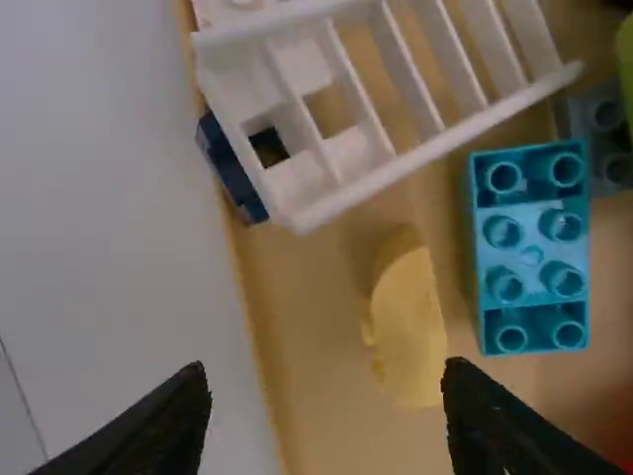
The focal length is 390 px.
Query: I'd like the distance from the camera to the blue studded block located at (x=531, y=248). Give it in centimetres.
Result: 11.9 centimetres
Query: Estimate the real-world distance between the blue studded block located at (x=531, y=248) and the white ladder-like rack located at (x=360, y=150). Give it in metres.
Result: 0.066 metres
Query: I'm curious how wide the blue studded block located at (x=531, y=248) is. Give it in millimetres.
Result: 34 millimetres
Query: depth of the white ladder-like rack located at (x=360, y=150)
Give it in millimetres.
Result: 93 millimetres
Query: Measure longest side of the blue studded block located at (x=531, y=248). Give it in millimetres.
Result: 65 millimetres
